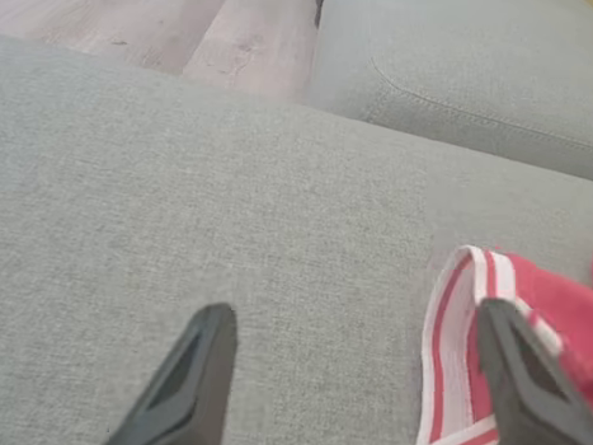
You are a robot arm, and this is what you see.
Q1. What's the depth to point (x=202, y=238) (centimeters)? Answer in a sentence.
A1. In this image, the depth of point (x=202, y=238) is roughly 27.8 cm.

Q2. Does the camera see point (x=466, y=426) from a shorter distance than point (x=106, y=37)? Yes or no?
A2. yes

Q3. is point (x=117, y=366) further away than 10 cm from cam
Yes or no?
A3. yes

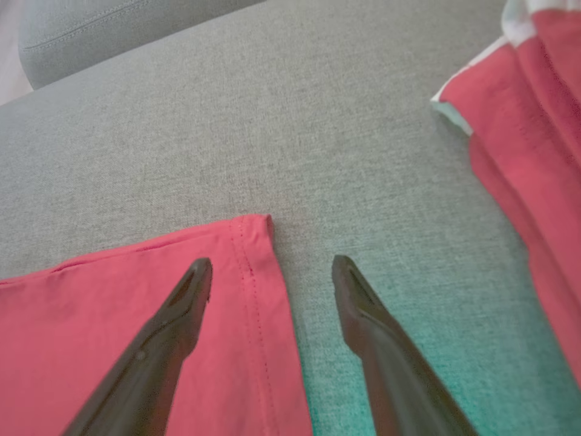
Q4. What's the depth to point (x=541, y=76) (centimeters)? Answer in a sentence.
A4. In this image, the depth of point (x=541, y=76) is roughly 10.0 cm.

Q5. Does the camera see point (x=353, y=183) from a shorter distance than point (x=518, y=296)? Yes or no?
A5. no

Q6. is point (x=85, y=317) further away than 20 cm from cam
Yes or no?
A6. no

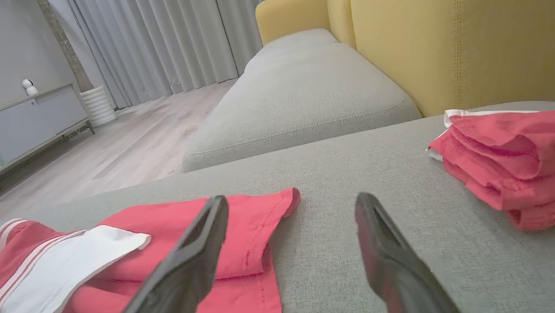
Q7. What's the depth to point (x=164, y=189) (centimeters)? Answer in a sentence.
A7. In this image, the depth of point (x=164, y=189) is roughly 46.6 cm.

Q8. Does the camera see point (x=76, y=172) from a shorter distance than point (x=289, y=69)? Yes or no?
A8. no

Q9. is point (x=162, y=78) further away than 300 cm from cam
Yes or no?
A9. yes

